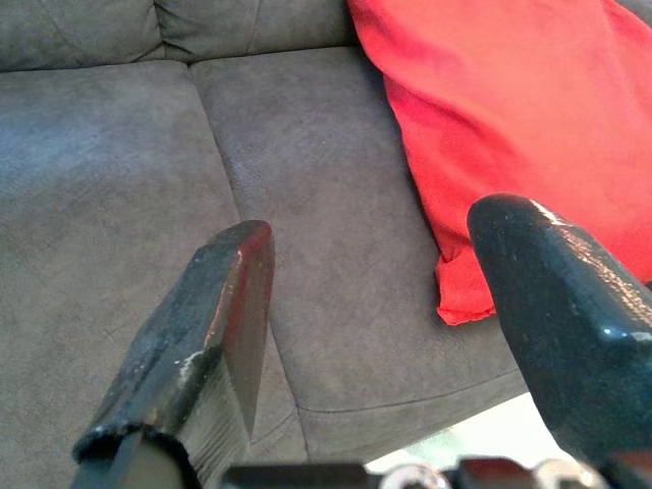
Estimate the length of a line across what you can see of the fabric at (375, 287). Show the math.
Real size ≈ 52.1 cm
Endpoints: (304, 51), (421, 437)
Apparent size = √((421 − 304)² + (437 − 51)²) = 403 px
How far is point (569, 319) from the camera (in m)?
0.063
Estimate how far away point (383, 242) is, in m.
0.414
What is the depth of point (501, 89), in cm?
40.4
